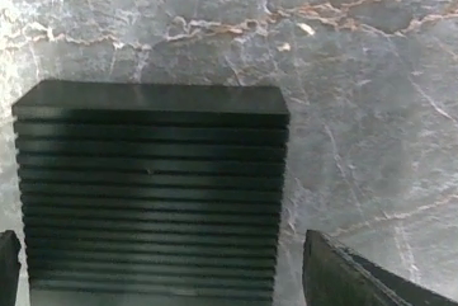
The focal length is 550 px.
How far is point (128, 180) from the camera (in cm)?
13.4
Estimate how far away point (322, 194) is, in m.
0.159
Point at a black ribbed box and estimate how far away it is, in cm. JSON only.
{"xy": [154, 159], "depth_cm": 13.2}
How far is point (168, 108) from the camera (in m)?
0.129
